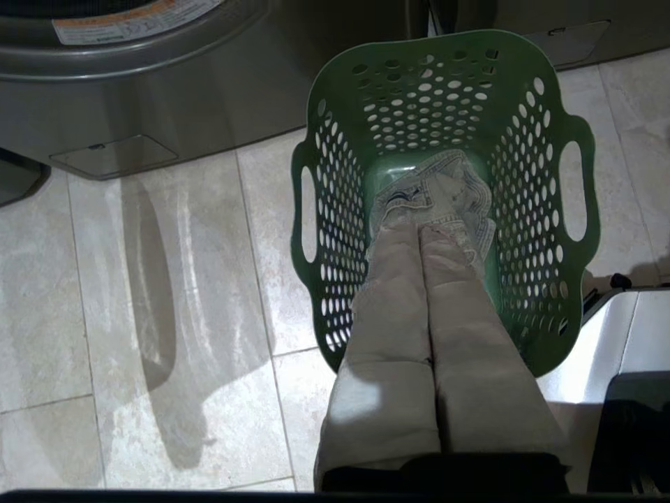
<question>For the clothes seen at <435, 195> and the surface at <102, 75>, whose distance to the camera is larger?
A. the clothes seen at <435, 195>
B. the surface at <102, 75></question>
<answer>A</answer>
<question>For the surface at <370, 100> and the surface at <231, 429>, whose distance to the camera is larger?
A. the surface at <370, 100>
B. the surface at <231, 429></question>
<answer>B</answer>
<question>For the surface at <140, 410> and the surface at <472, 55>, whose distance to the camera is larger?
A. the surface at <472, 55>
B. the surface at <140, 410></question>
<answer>B</answer>
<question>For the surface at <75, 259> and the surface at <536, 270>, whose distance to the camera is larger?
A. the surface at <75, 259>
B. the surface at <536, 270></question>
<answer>A</answer>
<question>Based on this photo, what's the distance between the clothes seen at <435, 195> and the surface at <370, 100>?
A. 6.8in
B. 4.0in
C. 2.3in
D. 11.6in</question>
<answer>A</answer>
